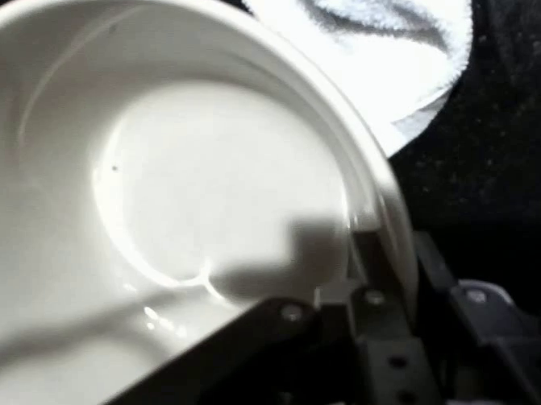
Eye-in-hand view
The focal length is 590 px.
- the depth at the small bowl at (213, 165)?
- approximately 0.217 m
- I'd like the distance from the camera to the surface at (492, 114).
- approximately 0.222 m
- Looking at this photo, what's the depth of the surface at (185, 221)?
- approximately 0.227 m
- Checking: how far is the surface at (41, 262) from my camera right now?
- approximately 0.209 m
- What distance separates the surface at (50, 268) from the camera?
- approximately 0.211 m
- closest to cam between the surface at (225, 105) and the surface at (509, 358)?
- the surface at (509, 358)
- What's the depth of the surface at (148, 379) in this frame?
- approximately 0.100 m
